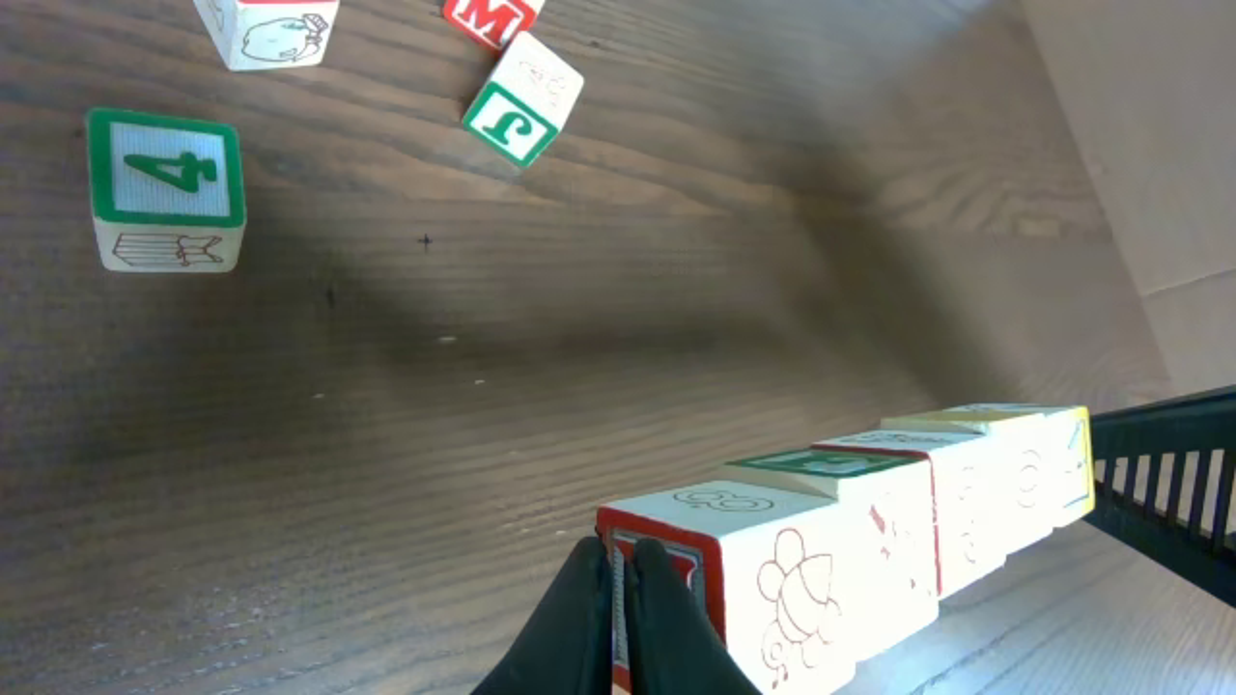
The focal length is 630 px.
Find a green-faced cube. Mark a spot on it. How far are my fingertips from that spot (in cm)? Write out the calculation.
Where the fingertips would meet: at (617, 570), depth ≈ 9.5 cm
Green-faced cube: at (165, 161), depth ≈ 14.8 cm
Ahead = object depth - fingertip depth = 14.8 - 9.5 = 5.3 cm
Right of the fingertips ≈ -10.8 cm
Down from the fingertips ≈ -7.8 cm
Distance = √(ahead² + right² + down²) = √(5.3² + (-10.8)² + (-7.8)²) = 14.3 cm
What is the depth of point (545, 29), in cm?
27.6
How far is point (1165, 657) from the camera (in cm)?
48.8
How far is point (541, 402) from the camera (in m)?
0.226
